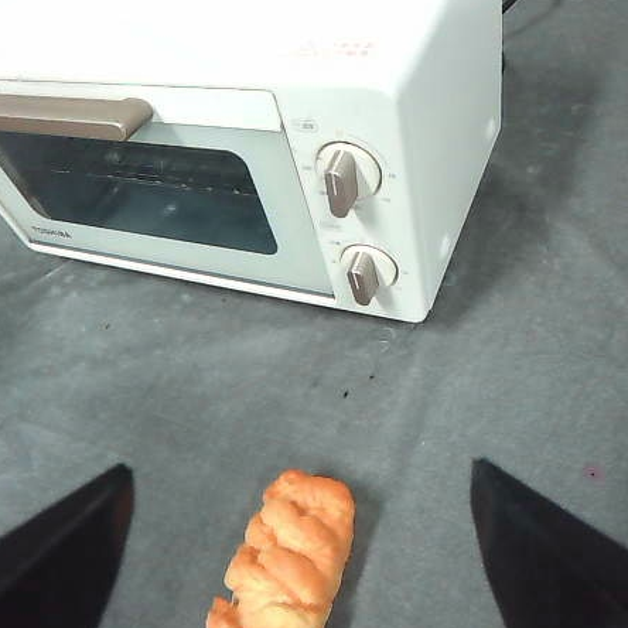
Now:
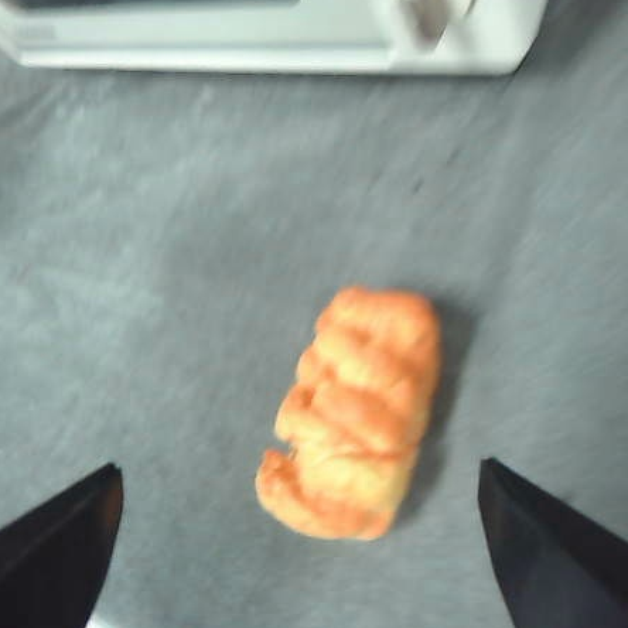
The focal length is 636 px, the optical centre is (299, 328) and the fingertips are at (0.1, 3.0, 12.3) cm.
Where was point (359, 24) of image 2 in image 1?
[316, 277]
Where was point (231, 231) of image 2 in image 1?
[195, 410]
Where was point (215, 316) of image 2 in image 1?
[175, 480]
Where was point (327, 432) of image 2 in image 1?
[268, 584]
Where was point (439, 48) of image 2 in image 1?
[370, 303]
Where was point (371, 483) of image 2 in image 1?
out of view
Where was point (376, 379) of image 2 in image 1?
[308, 544]
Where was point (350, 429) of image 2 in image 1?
[285, 583]
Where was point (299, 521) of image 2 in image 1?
out of view
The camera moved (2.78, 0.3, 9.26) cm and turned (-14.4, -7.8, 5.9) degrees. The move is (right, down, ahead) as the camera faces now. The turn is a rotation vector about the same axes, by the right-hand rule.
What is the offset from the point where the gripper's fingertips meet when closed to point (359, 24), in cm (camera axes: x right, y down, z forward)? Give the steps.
In image 1: (316, 277)
Lens distortion: small
Without the rotation = (316, 277) rotated by (14.4, 7.8, -5.9) degrees = (393, 101)
Disparity in y = 101 - 24 = 77 px
Pixels from centre = 101 - 328 = -227 px
Depth = (focal length * move down - pixels from centre * move ahead) / disparity = (636 * 0.3 - (-227) * 9.26) / 77 = (190.8 - (-2102.02)) / 77 = 2292.82 / 77 = 29.8 cm
Right of the camera = (x - centre x) * depth / focal length = (359 - 299) * 29.8 / 636 = 2.8 cm
Down from the camera = (y - centre y) * depth / focal length = (24 - 328) * 29.8 / 636 = -14.2 cm
From the fingertips = (right, down, depth) - fingertips = (2.8, -14.2, 29.8) - (0.1, 3.0, 12.3) = (2.7, -17.2, 17.5) cm
Between the fingers? no
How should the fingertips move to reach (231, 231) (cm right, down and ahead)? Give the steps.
In image 1: (195, 410)
Lens distortion: small
Without the rotation = (195, 410) rotated by (14.4, 7.8, -5.9) degrees = (284, 255)
Disparity in x = 284 - 231 = 53 px
Pixels from centre = 284 - 299 = -15 px
Depth = (focal length * move right - pixels from centre * move ahead) / disparity = (636 * 2.78 - (-15) * 9.26) / 53 = (1768.08 - (-138.9)) / 53 = 1906.98 / 53 = 36.0 cm
Right of the camera = (x - centre x) * depth / focal length = (231 - 299) * 36.0 / 636 = -3.8 cm
Down from the camera = (y - centre y) * depth / focal length = (231 - 328) * 36.0 / 636 = -5.5 cm
From the fingertips = (right, down, depth) - fingertips = (-3.8, -5.5, 36.0) - (0.1, 3.0, 12.3) = (-3.9, -8.5, 23.7) cm
Between the fingers? no
